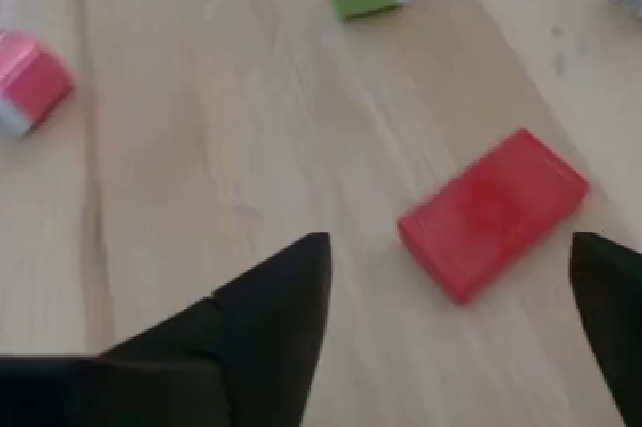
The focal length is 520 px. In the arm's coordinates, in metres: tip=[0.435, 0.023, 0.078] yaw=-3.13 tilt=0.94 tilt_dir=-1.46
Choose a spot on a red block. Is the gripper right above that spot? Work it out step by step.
Red block: pixel (493, 213)
Where the gripper would land: (461, 343)
Gap right in the picture ≈ 0.013 m
Gap up in the picture ≈ 0.039 m
Picture right, in the arm's axes = (cos(yaw), sin(yaw)) = (cos(-3.13), sin(-3.13)) = (-1.000, -0.012)
Picture up, in the arm's axes = (-sin(yaw), cos(yaw)) = (0.012, -1.000)
Move = gap right · picture right + gap up · picture up = 0.013 · (-1.000, -0.012) + 0.039 · (0.012, -1.000) = (-0.013, -0.039) m
Target = tip + move = (0.435, 0.023) + (-0.013, -0.039) = (0.422, -0.016) m
Distance to move = √((-0.013)² + (-0.039)²) = 0.041 m
Lined up (within 0.02 m)? 0.041 ≥ 0.02, so no
